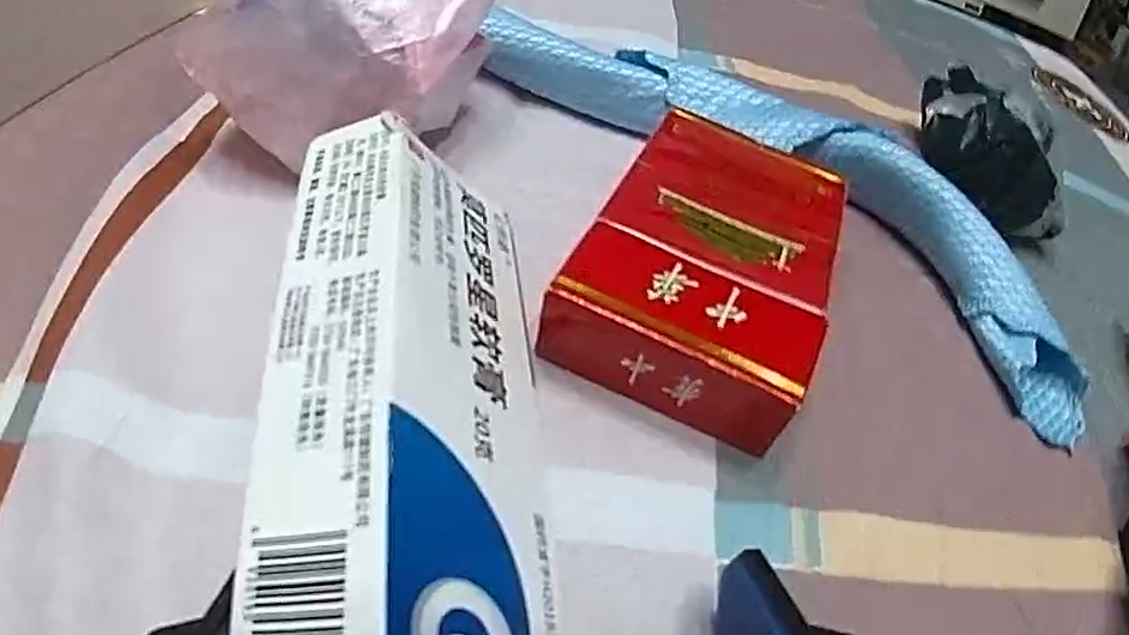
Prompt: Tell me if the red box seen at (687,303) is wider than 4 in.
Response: nope

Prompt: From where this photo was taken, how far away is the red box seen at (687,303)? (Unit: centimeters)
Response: 14.9 cm

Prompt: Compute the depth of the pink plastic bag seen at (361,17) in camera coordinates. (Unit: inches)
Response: 6.5 in

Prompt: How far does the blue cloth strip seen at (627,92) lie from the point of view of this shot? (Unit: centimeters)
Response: 21.8 cm

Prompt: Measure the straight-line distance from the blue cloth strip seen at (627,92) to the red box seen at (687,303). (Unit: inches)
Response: 4.0 in

